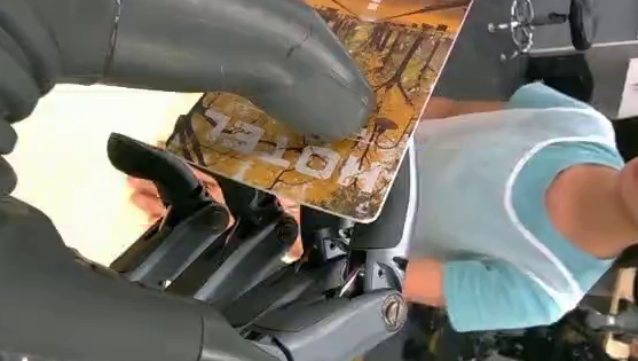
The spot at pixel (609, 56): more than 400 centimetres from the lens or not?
No
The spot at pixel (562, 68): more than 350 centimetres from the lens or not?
No
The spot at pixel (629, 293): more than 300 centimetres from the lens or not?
No
